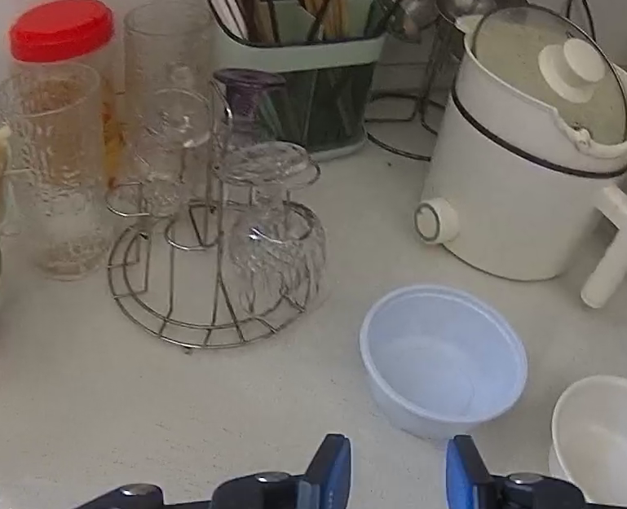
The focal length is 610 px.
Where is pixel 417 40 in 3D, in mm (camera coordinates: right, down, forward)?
(104, -229, 616)

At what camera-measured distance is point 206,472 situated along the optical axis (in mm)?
369

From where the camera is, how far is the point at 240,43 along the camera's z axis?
0.50 metres

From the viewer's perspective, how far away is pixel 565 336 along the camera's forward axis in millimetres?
494

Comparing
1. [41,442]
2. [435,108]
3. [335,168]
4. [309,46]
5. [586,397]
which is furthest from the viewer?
[435,108]

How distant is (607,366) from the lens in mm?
475

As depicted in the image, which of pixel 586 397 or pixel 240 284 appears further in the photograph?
pixel 240 284

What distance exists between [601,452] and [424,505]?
0.15m

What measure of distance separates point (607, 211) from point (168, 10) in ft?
1.39

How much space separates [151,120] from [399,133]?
13.26 inches

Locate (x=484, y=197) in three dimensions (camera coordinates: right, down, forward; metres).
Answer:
(0.139, -0.048, 0.488)

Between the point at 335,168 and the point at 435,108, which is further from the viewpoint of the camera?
the point at 435,108

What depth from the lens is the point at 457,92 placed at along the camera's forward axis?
0.49 m

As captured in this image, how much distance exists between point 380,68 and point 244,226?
1.257 feet

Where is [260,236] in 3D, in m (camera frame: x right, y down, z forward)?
(-0.035, -0.012, 0.407)

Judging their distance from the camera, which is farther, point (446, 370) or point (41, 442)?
point (446, 370)

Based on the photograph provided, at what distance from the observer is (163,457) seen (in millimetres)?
372

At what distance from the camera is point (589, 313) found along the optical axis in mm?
519

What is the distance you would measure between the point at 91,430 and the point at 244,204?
0.18 meters

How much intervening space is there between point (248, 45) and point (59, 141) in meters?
0.19

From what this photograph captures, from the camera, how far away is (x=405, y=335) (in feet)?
1.50

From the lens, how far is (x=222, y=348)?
441 mm

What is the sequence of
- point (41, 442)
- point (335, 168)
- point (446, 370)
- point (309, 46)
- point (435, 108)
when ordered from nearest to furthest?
point (41, 442)
point (446, 370)
point (309, 46)
point (335, 168)
point (435, 108)
